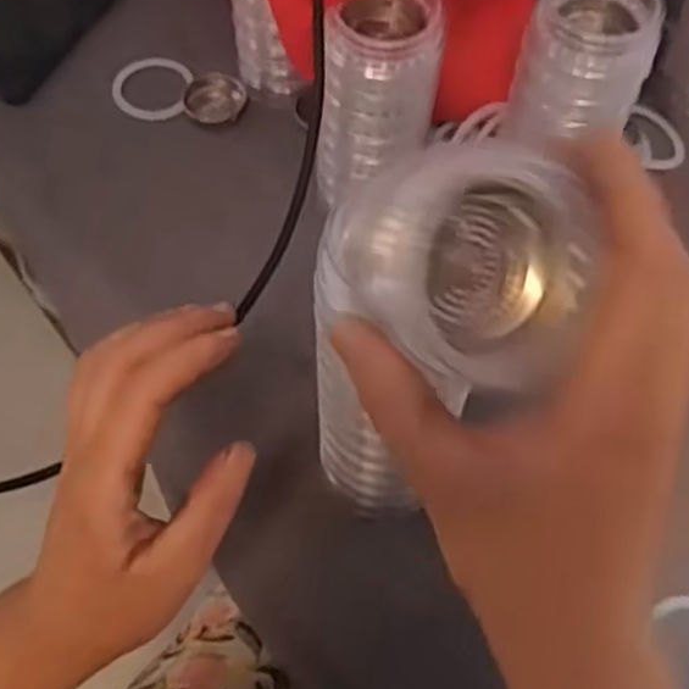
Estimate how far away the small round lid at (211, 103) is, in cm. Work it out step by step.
Opposite edges: (181, 100), (249, 100)
Physical span ~ 4.9 cm
Apparent span = 249 - 181 = 68 px
Focal length ~ 860 px
Depth = focal length * physical span / apparent span = 860 * 4.9 / 68 = 62.0 cm
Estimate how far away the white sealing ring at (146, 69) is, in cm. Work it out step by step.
Opposite edges: (111, 81), (194, 81)
Physical span ~ 6.1 cm
Apparent span = 194 - 111 = 83 px
Depth = focal length * physical span / apparent span = 860 * 6.1 / 83 = 63.2 cm
